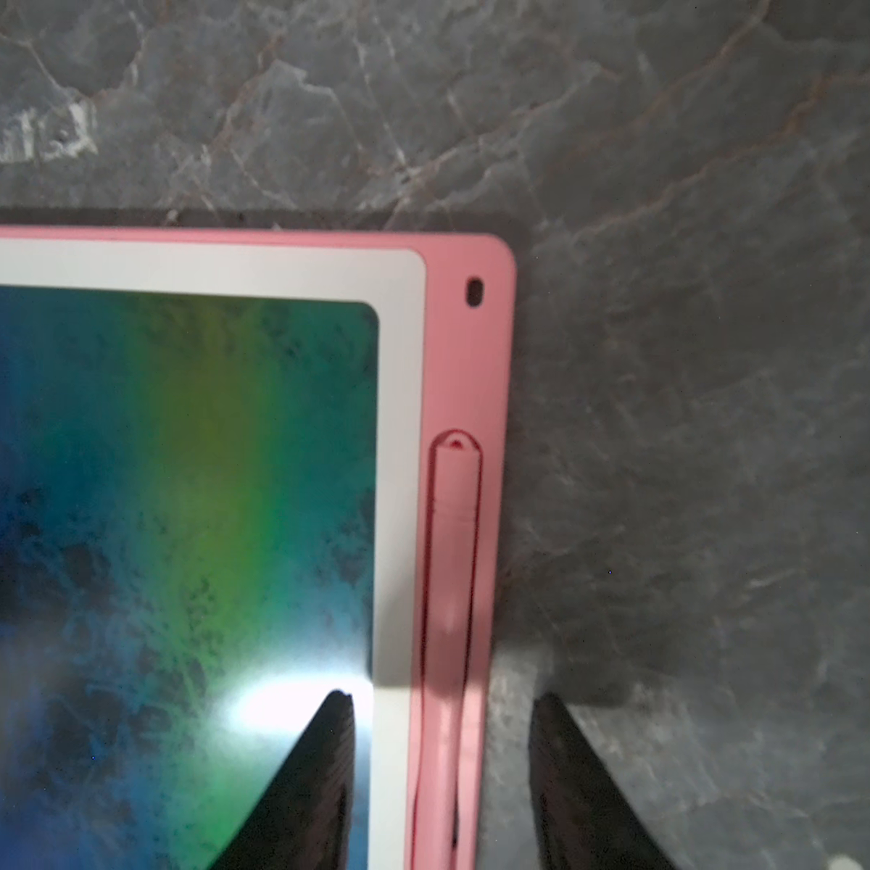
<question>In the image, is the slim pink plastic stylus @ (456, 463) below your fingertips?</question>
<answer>no</answer>
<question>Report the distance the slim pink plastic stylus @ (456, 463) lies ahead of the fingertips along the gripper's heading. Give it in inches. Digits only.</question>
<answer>0.7</answer>
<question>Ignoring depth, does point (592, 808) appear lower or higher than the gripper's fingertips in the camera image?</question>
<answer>lower</answer>
